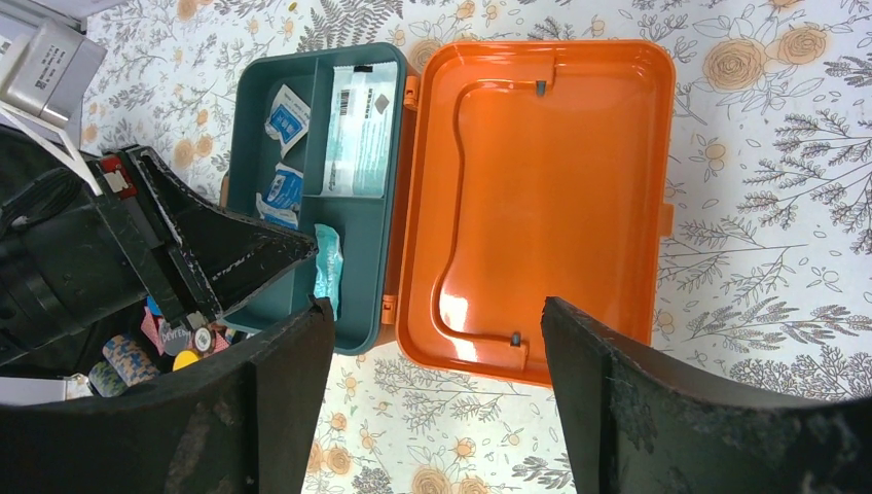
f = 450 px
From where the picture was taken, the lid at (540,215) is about 12 inches away.
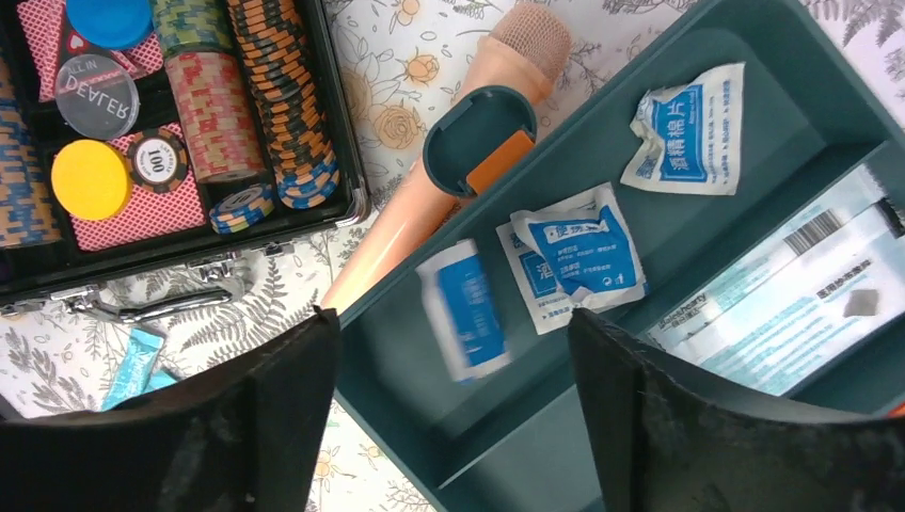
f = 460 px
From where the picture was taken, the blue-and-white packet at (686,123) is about 7 inches away.
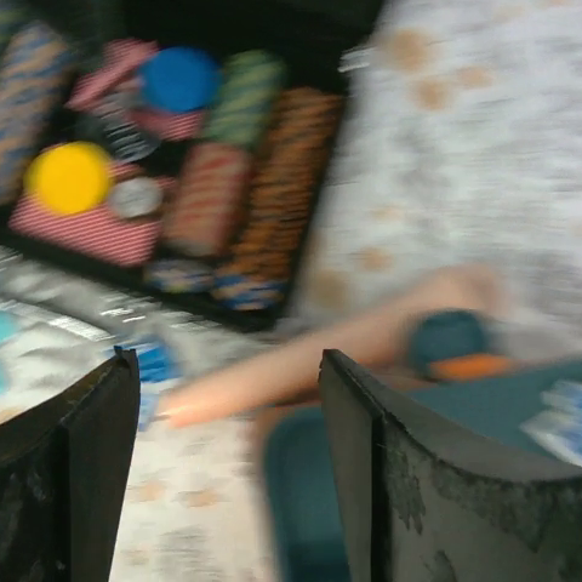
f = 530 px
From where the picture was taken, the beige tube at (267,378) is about 13 inches away.
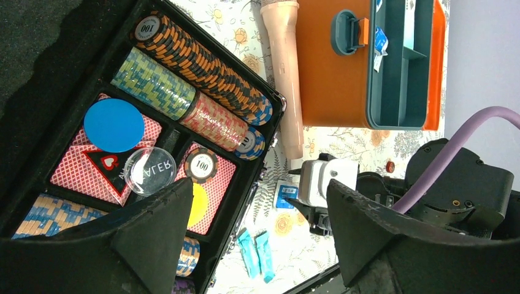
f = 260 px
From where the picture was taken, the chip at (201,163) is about 12 inches away.
